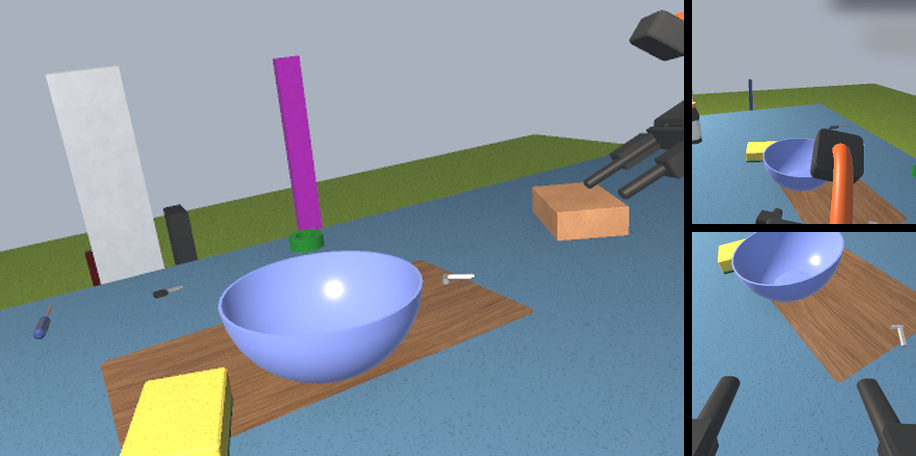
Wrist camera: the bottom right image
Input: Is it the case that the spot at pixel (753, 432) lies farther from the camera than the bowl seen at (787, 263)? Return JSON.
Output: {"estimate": false}
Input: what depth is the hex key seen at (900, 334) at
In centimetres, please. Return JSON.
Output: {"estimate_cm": 28.5}
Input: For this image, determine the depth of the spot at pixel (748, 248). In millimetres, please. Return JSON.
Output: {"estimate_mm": 364}
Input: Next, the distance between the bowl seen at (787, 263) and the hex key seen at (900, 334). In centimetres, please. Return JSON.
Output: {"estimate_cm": 26.5}
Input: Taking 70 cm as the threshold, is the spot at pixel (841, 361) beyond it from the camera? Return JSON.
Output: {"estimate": false}
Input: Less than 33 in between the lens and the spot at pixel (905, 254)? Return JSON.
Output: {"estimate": true}
